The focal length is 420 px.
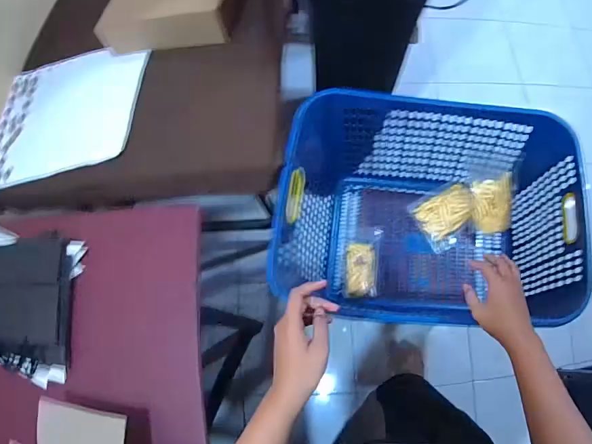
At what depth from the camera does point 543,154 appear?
30.51 inches

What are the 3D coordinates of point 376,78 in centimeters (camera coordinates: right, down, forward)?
(21.1, -39.9, 109.4)

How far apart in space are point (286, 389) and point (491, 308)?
294mm

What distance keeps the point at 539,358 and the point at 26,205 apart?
977 mm

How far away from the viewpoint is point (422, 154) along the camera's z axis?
92.2 cm

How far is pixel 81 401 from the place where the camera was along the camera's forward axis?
26.86 inches

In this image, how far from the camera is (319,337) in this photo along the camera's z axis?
46.7 cm

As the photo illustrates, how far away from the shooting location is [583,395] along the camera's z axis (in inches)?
34.92

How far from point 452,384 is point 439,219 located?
2.143 ft

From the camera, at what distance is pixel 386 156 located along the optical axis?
0.962 meters

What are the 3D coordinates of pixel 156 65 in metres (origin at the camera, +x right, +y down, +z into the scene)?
(-0.318, -0.330, 0.827)

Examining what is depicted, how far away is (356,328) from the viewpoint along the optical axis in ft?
4.601

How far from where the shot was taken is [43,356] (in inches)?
27.00

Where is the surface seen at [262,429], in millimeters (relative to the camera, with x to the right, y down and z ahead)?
(-48, 230, 428)

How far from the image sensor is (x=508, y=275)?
53.6 cm
